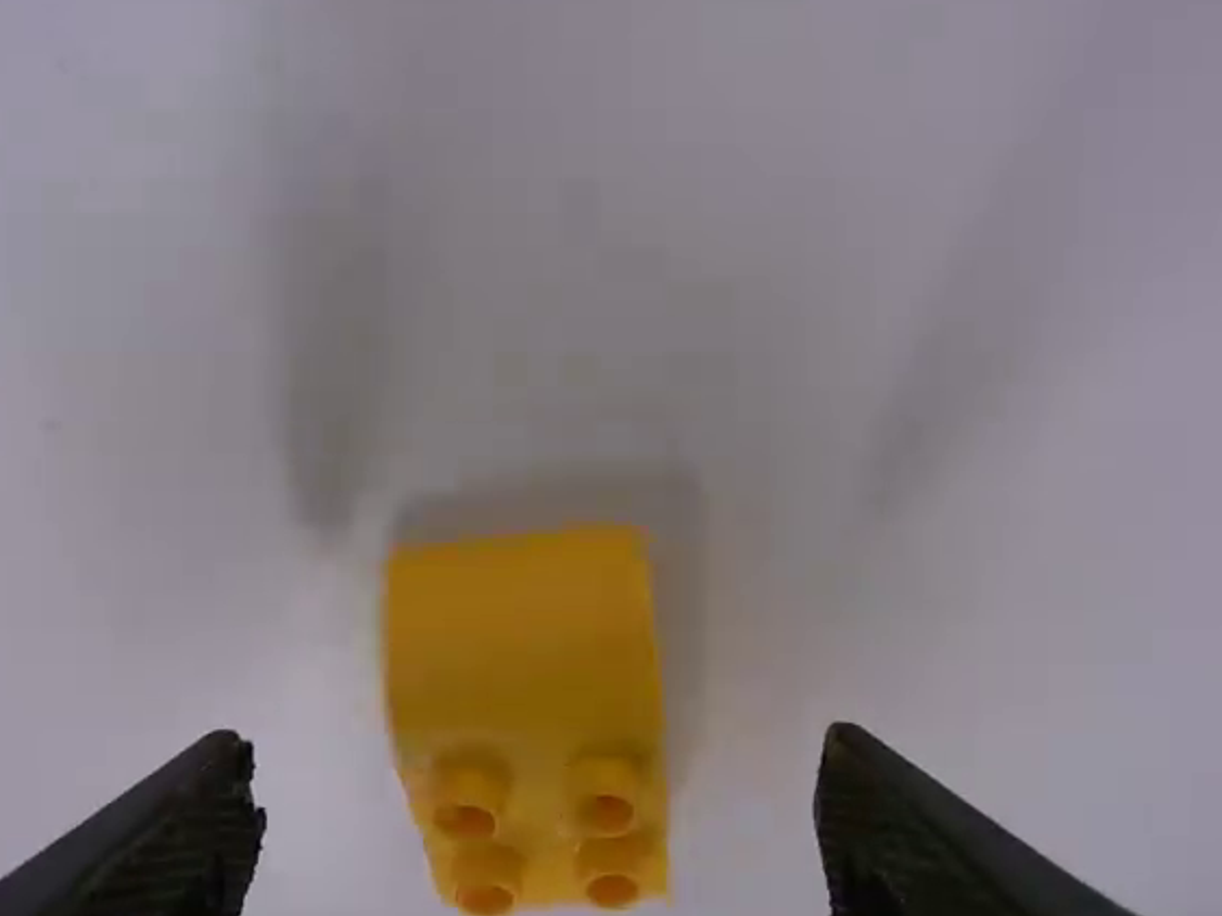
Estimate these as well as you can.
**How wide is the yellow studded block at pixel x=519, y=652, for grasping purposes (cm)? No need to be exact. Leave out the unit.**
3

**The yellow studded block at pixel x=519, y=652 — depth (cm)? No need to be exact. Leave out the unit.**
9

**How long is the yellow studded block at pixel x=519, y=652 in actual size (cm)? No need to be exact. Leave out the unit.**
5

